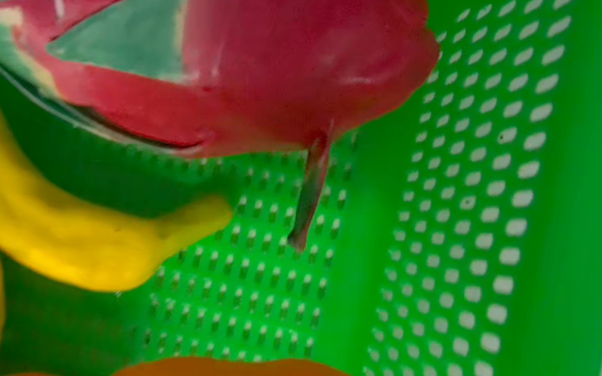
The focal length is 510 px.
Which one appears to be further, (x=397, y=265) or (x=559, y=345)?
(x=397, y=265)

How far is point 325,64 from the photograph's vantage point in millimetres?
144

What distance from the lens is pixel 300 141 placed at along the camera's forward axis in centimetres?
16.1

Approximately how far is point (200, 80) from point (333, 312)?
0.111 meters

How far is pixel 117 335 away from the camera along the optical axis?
20.0cm

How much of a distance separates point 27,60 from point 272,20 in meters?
0.069

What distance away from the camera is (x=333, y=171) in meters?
0.217

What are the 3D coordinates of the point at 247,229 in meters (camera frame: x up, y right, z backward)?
(-0.017, -0.023, -0.211)

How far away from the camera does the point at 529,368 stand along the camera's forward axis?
5.22 inches

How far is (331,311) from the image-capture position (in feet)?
0.687

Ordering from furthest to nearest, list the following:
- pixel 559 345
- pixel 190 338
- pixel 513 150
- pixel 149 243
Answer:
pixel 190 338, pixel 149 243, pixel 513 150, pixel 559 345

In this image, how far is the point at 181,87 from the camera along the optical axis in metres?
0.137

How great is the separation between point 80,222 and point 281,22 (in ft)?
0.312

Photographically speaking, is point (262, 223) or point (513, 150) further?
point (262, 223)

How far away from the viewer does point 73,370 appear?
19.6cm

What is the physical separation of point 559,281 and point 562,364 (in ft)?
0.061

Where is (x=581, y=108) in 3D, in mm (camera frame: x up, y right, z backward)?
(17, 67, -139)
